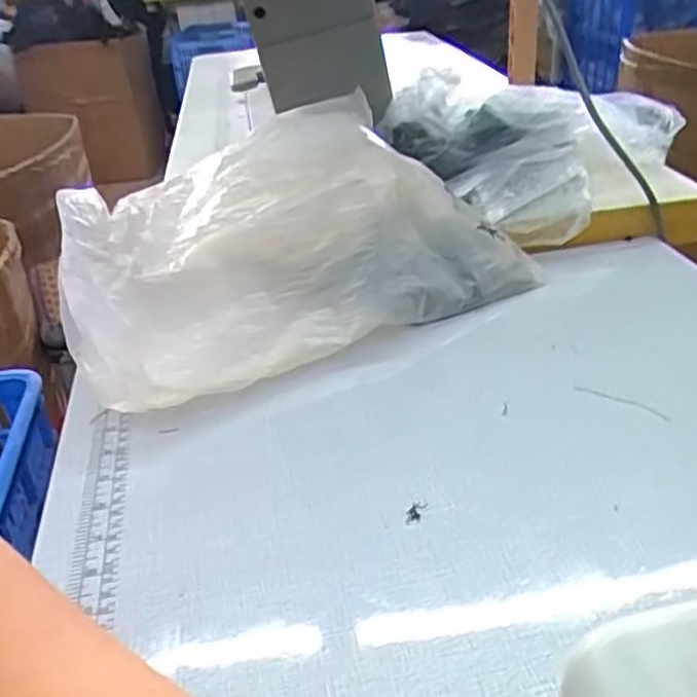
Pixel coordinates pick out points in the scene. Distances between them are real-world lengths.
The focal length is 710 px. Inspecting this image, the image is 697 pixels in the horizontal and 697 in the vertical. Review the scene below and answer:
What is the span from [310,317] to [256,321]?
0.138ft

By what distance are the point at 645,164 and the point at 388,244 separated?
39.0 cm

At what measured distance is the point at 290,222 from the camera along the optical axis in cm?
57.2

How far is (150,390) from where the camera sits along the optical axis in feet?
1.540

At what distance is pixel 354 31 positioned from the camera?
83.2 centimetres

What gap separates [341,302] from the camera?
55.0 cm

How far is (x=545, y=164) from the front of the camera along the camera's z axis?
69.9cm

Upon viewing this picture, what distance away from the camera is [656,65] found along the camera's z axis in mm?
2082

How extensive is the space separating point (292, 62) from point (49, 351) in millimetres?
613

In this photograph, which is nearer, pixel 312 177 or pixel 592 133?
pixel 312 177

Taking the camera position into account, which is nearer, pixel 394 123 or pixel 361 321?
pixel 361 321

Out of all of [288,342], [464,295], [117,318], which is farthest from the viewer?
[464,295]

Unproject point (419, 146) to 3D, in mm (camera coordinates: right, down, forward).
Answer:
(79, -224, 784)

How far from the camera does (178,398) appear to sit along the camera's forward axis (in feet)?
1.568

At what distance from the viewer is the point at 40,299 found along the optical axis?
1.299 metres

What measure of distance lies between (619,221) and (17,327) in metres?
0.818

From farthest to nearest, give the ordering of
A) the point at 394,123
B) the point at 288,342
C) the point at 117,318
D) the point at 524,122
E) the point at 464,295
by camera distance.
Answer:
the point at 394,123, the point at 524,122, the point at 464,295, the point at 288,342, the point at 117,318

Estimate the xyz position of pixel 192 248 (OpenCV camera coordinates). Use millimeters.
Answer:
(-122, -79, 555)

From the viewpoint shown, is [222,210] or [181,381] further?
[222,210]

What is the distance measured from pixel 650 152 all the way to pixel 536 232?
0.227m

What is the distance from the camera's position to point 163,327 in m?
0.493

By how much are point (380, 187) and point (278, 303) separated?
0.146 metres

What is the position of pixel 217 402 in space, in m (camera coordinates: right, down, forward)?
(-0.091, 0.037, 0.490)
